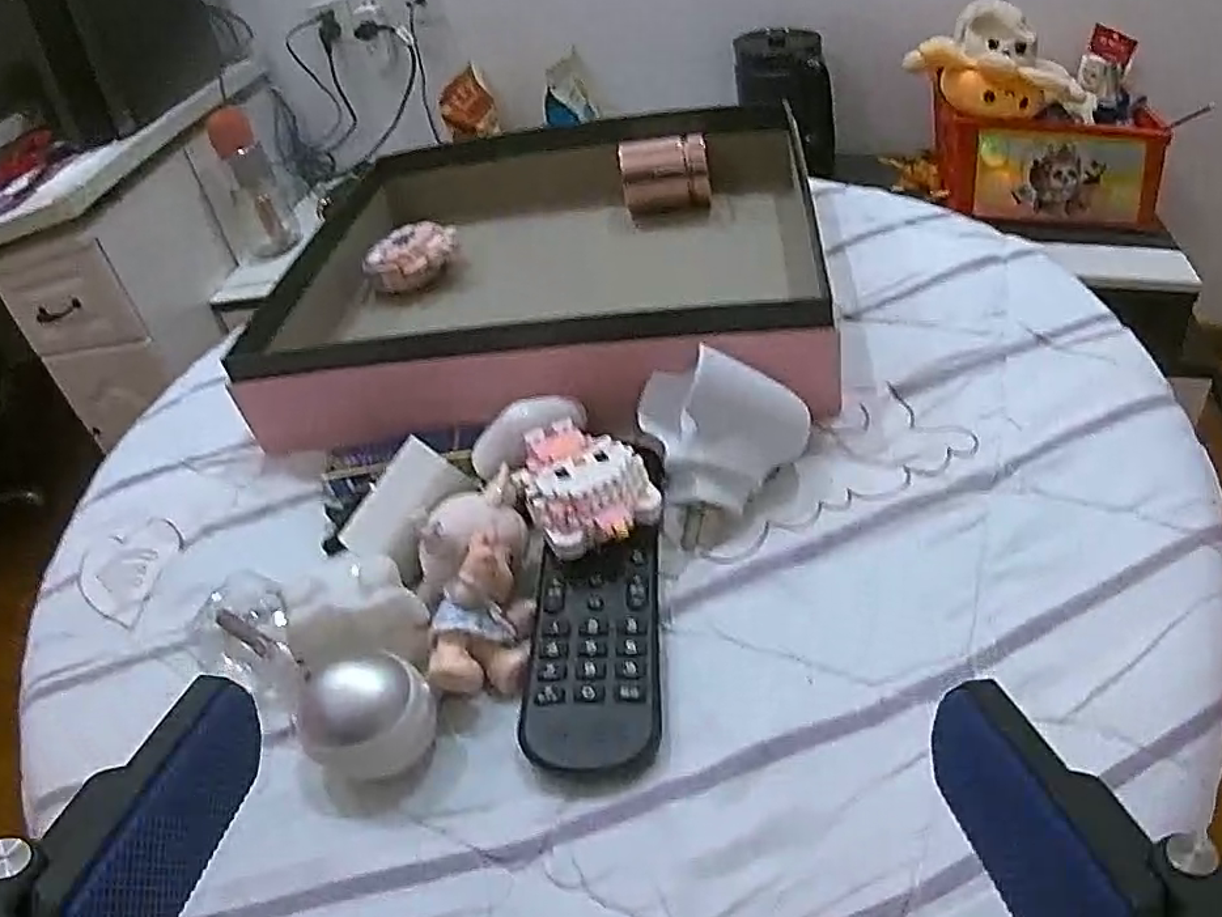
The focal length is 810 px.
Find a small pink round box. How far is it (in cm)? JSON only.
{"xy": [411, 257], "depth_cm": 45.3}
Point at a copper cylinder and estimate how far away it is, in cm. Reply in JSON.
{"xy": [666, 174], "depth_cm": 45.9}
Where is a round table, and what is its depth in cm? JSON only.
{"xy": [869, 610], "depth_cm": 26.0}
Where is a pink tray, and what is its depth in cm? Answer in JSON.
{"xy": [529, 381], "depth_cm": 33.9}
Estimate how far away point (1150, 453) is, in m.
0.278
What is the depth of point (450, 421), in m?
0.359
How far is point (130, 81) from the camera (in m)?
1.015
